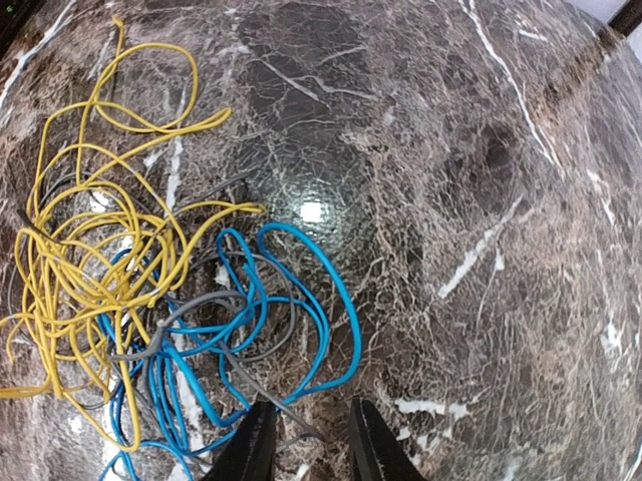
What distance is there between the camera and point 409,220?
0.164 metres

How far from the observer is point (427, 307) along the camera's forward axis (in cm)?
15.3

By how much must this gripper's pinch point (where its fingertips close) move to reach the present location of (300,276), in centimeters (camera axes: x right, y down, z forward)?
(-0.5, -3.7, 5.8)

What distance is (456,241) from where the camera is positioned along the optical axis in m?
0.164

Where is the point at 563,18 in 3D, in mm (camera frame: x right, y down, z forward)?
(287, -254, 261)

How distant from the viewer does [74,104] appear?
6.36 inches

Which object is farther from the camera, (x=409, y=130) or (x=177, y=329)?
(x=409, y=130)

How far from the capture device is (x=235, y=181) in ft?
0.525

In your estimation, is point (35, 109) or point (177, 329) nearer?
point (177, 329)

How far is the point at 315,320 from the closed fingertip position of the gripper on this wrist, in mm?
53

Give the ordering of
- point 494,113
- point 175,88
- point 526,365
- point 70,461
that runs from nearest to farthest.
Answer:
point 70,461
point 526,365
point 175,88
point 494,113

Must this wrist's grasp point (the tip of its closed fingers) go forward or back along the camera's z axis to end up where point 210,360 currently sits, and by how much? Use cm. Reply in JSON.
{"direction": "forward", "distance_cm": 4.3}

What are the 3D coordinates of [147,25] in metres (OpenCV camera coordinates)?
(-0.113, -0.148, 0.186)

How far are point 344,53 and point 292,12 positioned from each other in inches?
2.07

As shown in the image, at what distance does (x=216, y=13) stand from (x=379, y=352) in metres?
0.231

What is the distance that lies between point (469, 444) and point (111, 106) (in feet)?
0.865

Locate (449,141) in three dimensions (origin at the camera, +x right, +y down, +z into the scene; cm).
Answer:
(7.9, -5.7, 18.1)

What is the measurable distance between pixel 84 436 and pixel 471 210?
22.6 centimetres

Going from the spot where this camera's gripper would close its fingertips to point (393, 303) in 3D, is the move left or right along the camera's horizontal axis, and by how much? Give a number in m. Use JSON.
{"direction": "right", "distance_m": 0.037}

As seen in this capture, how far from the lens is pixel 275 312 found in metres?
0.145

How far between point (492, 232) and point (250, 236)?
126 mm

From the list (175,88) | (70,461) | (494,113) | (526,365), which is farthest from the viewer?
(494,113)

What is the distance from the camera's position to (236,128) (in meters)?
0.168

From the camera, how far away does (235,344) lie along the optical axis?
0.140 metres

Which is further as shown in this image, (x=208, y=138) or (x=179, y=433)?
(x=208, y=138)

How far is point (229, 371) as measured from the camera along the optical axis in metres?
0.136

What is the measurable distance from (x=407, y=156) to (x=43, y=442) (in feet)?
0.790
